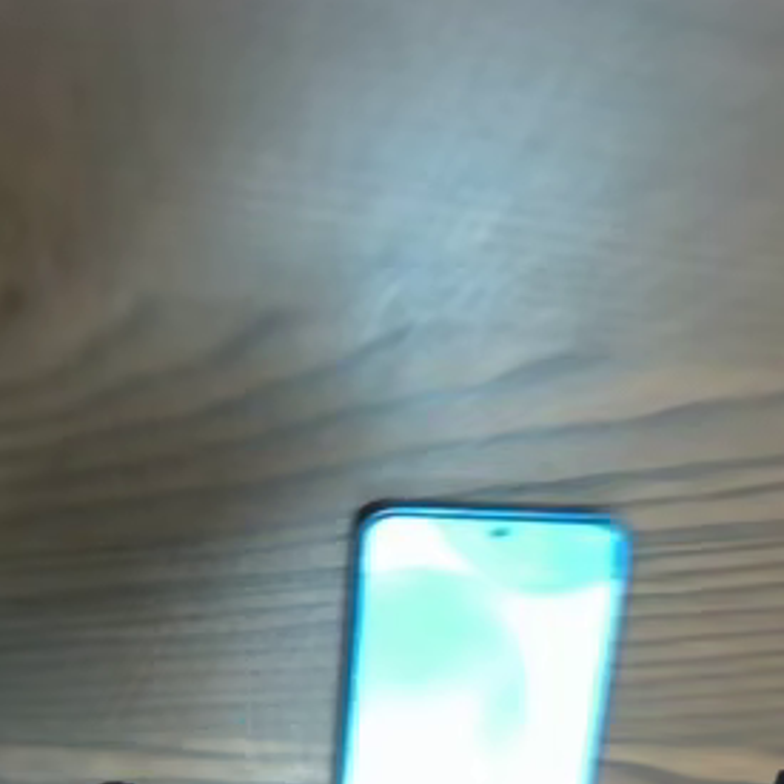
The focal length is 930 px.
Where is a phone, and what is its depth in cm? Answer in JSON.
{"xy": [488, 583], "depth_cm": 25.0}
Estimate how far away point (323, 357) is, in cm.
23.4
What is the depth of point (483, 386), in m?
0.24
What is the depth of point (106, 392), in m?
0.23
